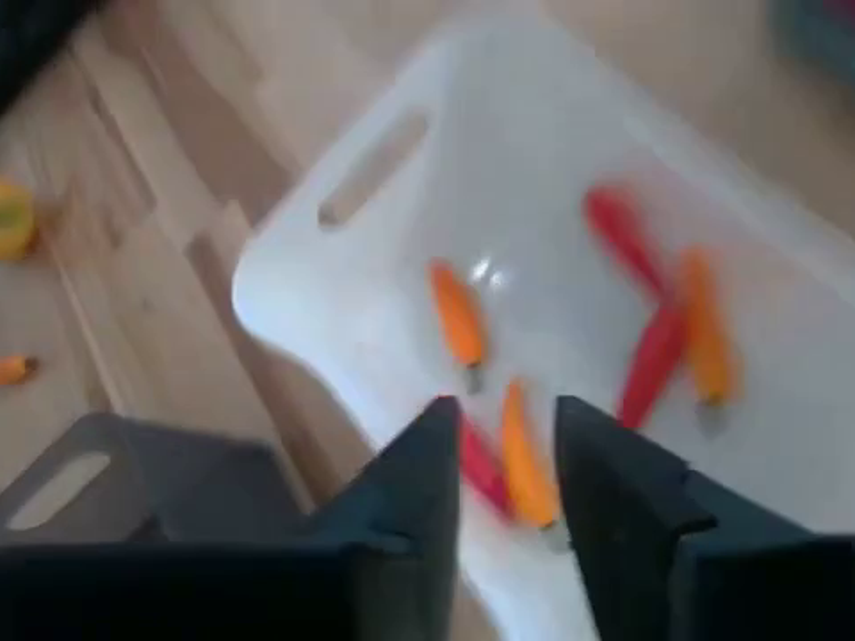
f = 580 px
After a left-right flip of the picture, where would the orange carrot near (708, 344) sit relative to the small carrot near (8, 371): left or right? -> left
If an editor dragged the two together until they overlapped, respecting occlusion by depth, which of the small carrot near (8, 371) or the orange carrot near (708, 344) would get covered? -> the small carrot
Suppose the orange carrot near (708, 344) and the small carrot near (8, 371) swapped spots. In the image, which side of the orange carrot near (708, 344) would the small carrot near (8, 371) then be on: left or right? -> right
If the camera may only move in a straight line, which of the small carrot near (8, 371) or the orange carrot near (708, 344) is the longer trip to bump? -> the small carrot
